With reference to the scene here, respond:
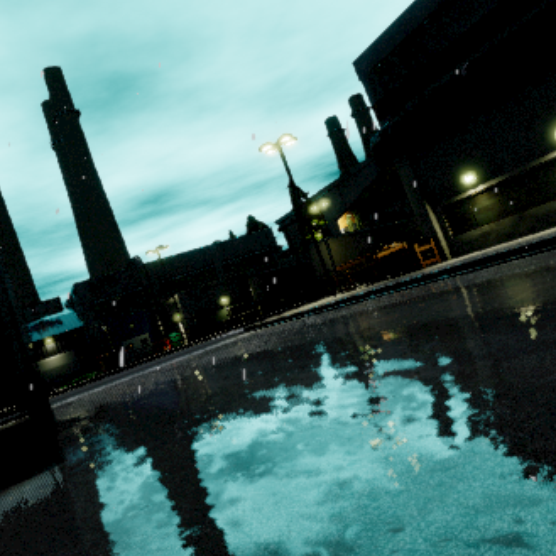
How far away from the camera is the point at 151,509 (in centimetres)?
369

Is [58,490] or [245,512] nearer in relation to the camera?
[245,512]

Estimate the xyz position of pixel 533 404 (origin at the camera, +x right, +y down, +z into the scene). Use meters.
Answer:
(1.43, 0.72, 3.27)

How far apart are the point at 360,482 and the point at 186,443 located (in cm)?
297

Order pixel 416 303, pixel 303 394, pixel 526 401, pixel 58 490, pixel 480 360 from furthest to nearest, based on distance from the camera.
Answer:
pixel 416 303 → pixel 303 394 → pixel 58 490 → pixel 480 360 → pixel 526 401

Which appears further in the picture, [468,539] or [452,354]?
[452,354]

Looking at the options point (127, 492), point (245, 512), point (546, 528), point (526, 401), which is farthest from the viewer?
point (127, 492)

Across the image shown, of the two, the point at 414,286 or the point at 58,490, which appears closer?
the point at 58,490

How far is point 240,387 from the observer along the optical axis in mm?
8367

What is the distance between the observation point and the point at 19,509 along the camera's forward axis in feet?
16.7

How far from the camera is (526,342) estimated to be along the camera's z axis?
490 centimetres

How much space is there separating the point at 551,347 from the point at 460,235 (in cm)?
2183

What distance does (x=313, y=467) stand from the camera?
11.3ft

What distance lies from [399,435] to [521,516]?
55.7 inches

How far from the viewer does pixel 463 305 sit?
909cm

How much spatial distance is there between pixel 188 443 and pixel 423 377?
2.38 meters

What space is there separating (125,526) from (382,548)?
1992mm

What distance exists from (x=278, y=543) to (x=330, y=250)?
36.2 metres

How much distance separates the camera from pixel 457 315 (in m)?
8.15

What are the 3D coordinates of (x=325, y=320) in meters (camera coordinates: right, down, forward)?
(1.45, 1.35, 17.83)

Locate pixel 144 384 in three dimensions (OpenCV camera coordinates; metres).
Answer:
(-4.38, 3.43, 17.35)

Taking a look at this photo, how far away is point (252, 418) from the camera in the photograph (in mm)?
5662

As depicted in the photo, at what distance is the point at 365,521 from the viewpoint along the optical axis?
8.13 feet
